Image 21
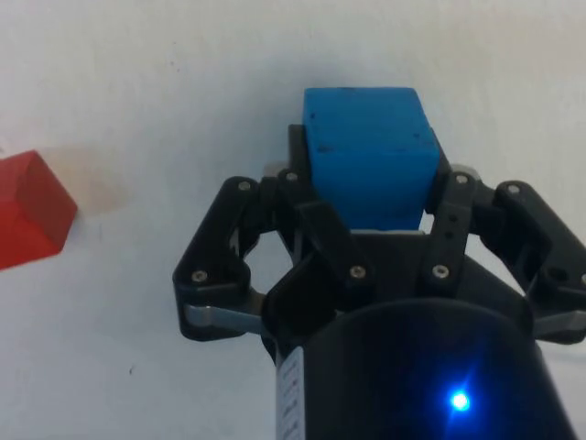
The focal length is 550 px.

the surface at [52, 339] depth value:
0.480 metres
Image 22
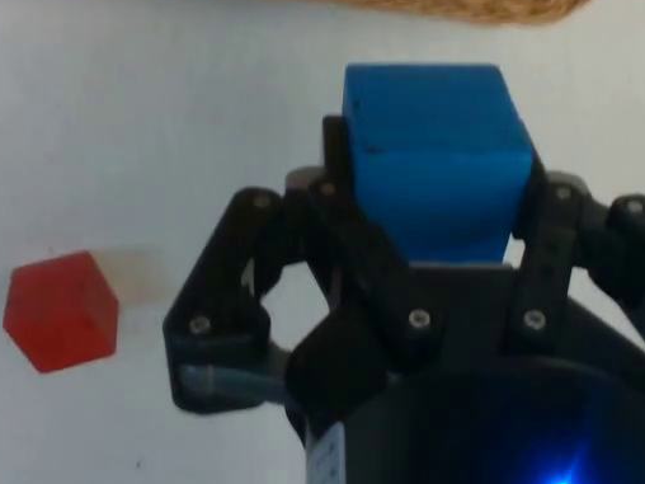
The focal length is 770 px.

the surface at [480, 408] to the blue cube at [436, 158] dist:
0.081 metres
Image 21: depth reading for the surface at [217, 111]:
0.342 metres
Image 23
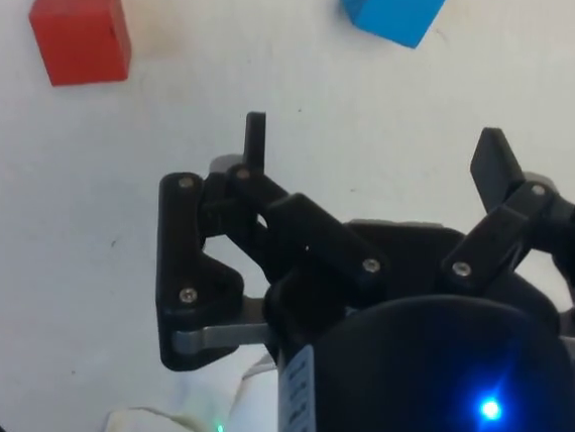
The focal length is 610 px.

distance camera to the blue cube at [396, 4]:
0.397 metres
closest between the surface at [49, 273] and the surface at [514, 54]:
the surface at [514, 54]
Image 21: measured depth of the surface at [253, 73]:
0.327 metres
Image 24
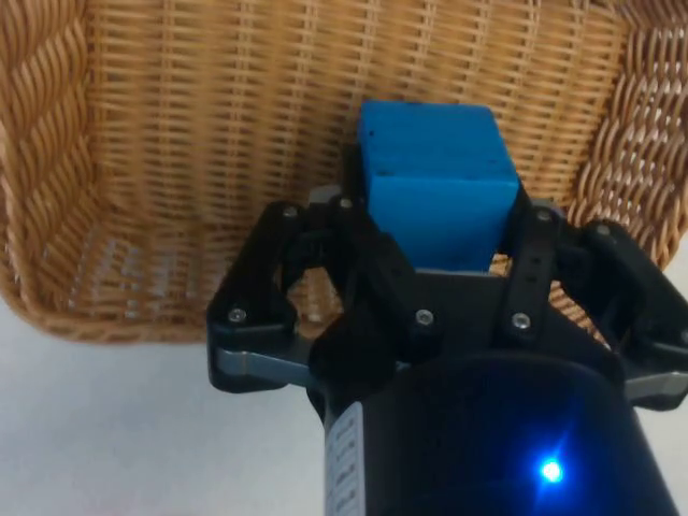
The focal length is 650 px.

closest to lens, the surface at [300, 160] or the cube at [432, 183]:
the cube at [432, 183]
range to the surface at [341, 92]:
0.288 metres
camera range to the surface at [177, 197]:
0.297 metres
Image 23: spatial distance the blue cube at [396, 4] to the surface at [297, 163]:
0.177 metres
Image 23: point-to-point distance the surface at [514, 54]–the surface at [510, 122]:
0.067 metres
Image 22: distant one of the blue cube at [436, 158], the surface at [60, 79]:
the surface at [60, 79]
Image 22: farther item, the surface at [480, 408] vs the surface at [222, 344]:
the surface at [222, 344]
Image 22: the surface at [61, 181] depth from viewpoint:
0.451 metres
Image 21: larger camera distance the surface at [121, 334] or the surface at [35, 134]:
the surface at [121, 334]
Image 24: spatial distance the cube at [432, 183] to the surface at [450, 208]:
0.010 metres
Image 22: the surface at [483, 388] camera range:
0.118 metres
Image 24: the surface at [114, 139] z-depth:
0.279 metres
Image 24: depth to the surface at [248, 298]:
0.157 metres
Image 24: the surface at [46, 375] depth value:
0.356 metres
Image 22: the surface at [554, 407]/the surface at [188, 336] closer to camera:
the surface at [554, 407]
